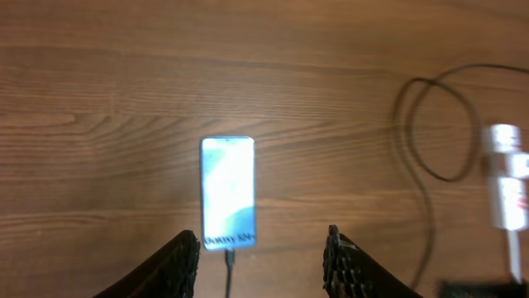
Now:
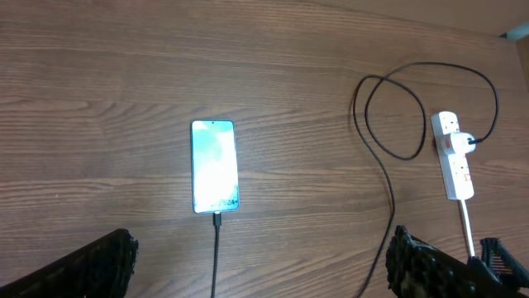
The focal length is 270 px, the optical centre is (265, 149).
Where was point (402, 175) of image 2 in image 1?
[444, 199]
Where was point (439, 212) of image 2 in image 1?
[482, 242]
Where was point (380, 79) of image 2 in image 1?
[429, 82]
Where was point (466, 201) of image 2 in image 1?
[516, 232]
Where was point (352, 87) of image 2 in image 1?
[394, 93]
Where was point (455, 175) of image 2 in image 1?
[505, 200]
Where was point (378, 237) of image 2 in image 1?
[411, 273]
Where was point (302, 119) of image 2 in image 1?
[333, 134]
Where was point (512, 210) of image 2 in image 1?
out of view
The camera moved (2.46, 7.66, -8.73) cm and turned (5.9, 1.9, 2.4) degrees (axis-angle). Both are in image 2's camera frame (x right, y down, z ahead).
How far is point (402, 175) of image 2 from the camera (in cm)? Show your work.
Same point in image 1: (444, 199)
Lens distortion: small
With the camera's turn undone = (444, 199) rotated by (-5.9, -1.9, -2.4) degrees = (438, 220)
Shift in y = 220 - 175 = 45 px
Pixels from centre = 220 - 149 = 71 px
Depth = (focal length * move down - pixels from centre * move ahead) / shift = (270 * 7.66 - 71 * (-8.73)) / 45 = (2068.2 - (-619.83)) / 45 = 2688.03 / 45 = 59.7 cm
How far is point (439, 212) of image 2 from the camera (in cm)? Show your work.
Same point in image 1: (482, 242)
Lens distortion: small
With the camera's turn undone = (482, 242) rotated by (-5.9, -1.9, -2.4) degrees = (480, 262)
Shift in y = 262 - 212 = 50 px
Pixels from centre = 262 - 149 = 113 px
Depth = (focal length * move down - pixels from centre * move ahead) / shift = (270 * 7.66 - 113 * (-8.73)) / 50 = (2068.2 - (-986.49)) / 50 = 3054.69 / 50 = 61.1 cm
